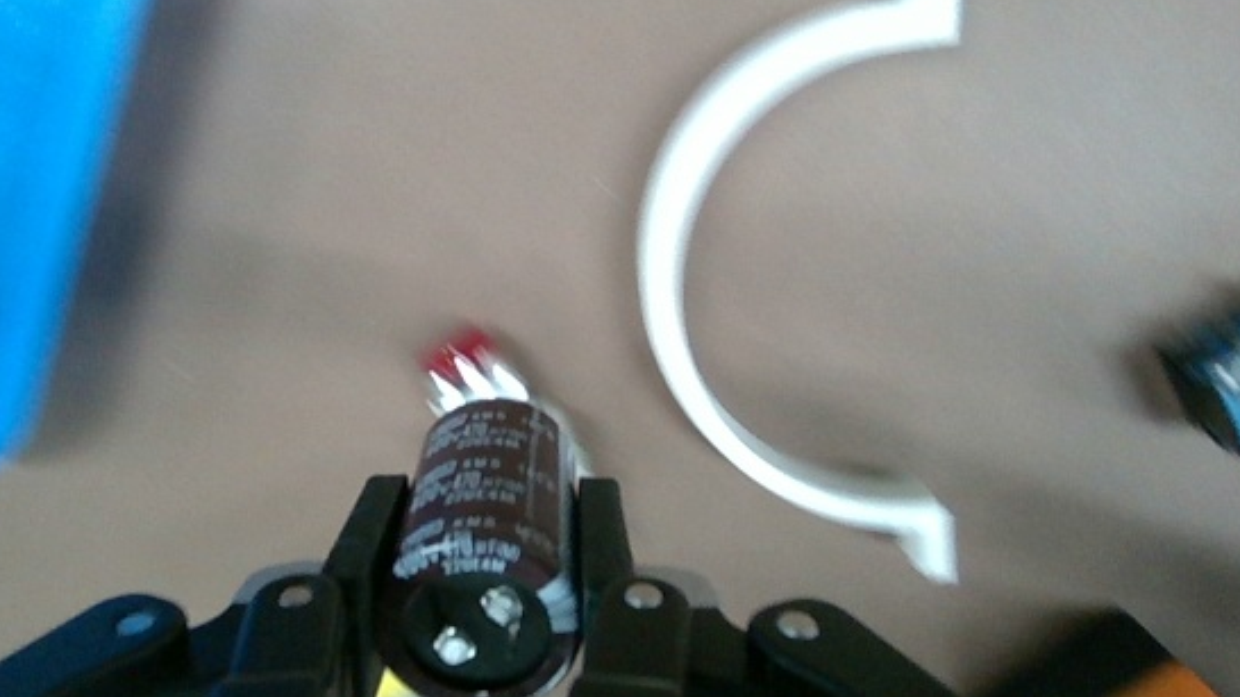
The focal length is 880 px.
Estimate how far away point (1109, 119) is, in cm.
27.2
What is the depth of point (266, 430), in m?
0.303
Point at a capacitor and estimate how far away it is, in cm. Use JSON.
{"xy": [480, 625], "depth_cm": 12.6}
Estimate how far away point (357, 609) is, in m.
0.124
